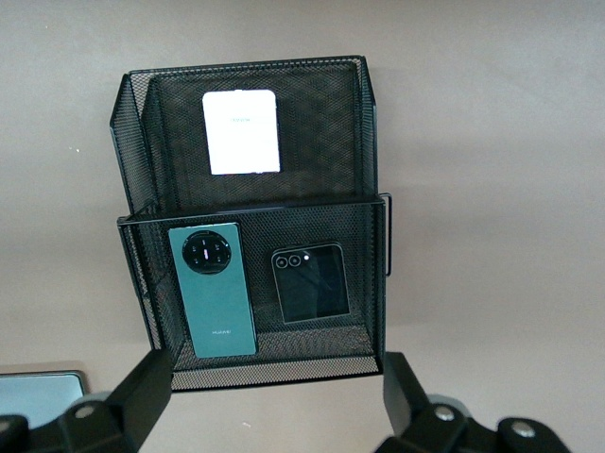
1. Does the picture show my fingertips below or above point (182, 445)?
In the picture, the fingertips are above point (182, 445).
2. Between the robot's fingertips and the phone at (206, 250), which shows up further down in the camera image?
In the camera image, the robot's fingertips appear further down.
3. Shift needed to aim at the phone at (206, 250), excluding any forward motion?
Just 8.7 centimetres to the left and 1.2 centimetres up.
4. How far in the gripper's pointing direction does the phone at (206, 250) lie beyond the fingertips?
It's 21.2 centimetres.
